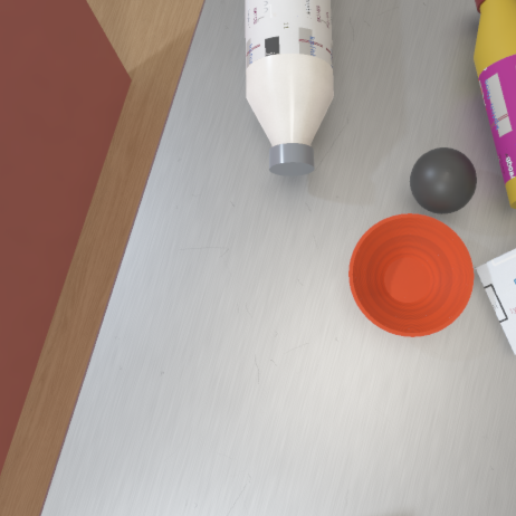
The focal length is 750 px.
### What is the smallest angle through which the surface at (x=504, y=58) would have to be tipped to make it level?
32 deg

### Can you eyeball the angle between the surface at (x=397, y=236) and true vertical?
46 deg

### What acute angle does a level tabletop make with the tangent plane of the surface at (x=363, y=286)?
45 deg

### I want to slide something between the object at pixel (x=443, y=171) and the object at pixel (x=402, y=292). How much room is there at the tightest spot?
5 mm

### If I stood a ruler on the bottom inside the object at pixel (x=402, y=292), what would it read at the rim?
22 mm

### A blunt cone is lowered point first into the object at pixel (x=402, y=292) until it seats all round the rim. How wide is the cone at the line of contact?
77 mm

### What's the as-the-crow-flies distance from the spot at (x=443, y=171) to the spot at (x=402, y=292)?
87 mm

